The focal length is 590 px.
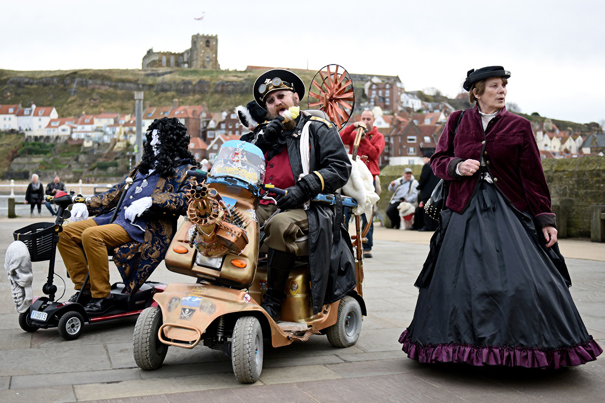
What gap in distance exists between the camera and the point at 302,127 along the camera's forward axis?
4.05m

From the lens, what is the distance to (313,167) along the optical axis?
13.1ft

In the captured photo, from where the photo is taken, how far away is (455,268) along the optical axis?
11.5ft

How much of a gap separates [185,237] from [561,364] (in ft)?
7.32

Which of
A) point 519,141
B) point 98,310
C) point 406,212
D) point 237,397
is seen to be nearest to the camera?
point 237,397

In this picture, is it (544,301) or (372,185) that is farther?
(372,185)

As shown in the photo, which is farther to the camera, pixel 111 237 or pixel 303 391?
pixel 111 237

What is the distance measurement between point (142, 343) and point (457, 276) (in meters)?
1.88

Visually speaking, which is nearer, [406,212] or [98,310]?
[98,310]

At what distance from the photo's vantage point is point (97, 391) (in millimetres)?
3072

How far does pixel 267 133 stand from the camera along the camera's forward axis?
3.90m

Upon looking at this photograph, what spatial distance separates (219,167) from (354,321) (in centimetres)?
159

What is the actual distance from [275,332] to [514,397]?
4.44 ft

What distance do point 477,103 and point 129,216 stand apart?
2.75 meters

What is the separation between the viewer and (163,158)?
485cm

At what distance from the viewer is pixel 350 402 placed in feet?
9.72

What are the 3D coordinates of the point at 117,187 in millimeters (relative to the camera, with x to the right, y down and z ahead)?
(-1593, -119, 5035)

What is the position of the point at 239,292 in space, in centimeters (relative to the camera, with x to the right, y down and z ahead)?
(-36, 52, 336)

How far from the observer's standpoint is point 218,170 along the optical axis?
353 cm

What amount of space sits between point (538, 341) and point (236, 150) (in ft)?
6.67

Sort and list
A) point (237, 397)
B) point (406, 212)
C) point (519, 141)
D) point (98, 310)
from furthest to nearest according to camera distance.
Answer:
point (406, 212) > point (98, 310) > point (519, 141) > point (237, 397)

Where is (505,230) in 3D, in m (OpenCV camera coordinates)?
(1.21, 0.17, 3.50)

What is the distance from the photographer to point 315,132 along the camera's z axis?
4.03m
